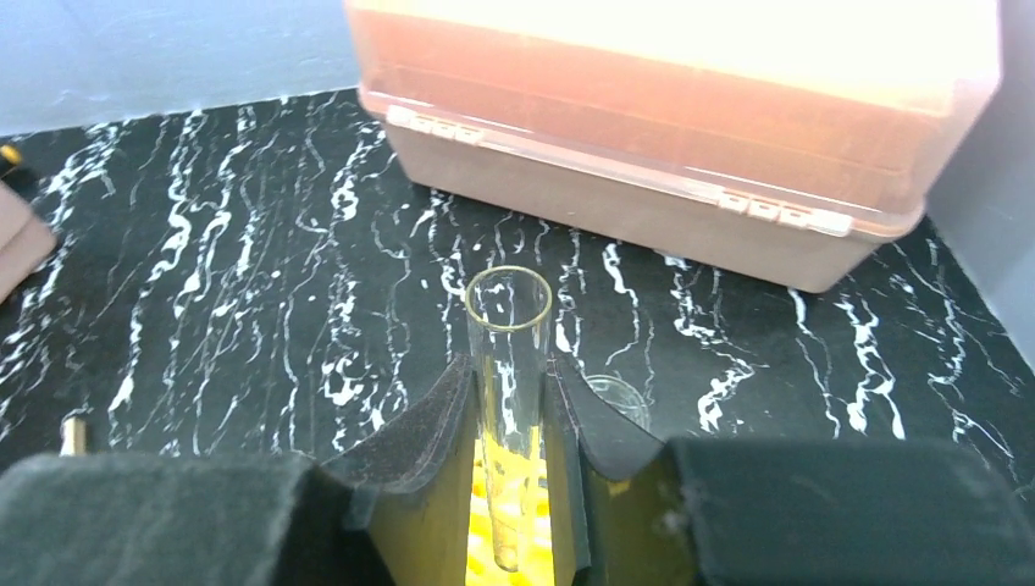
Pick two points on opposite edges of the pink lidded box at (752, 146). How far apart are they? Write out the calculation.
Actual span ≈ 40.7 cm
Opposite edges: (392, 146), (958, 146)
Span in pixels = 958 − 392 = 566 px
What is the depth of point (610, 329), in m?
0.439
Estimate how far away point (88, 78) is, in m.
0.583
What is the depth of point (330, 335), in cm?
45.5
